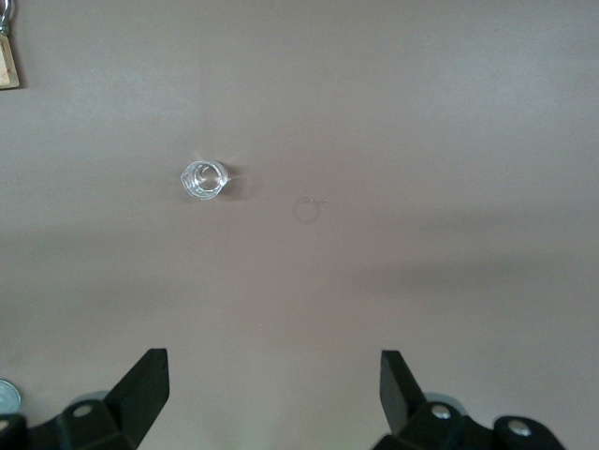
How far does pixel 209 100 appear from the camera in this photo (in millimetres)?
482

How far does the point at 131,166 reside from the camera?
503 mm

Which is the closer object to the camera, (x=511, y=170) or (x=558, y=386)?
(x=511, y=170)

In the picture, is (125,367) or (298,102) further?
(125,367)

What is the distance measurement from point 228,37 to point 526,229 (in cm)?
49.1

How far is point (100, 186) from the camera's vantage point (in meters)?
0.510

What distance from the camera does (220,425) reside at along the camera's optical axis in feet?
1.981

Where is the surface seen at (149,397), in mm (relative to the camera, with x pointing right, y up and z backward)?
(-55, -62, -130)

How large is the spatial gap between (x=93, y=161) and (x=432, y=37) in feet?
1.595

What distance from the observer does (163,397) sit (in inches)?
5.82

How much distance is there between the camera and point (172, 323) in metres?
0.560

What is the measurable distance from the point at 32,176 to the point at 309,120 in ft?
1.307

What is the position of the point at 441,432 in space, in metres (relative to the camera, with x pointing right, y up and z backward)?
(0.037, -0.055, -0.096)

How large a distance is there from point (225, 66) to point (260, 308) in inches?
13.66

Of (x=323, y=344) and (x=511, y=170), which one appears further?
(x=323, y=344)

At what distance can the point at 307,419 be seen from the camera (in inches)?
23.65

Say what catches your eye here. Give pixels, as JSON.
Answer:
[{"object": "small clear glass", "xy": [204, 179]}]

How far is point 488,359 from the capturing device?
572 mm
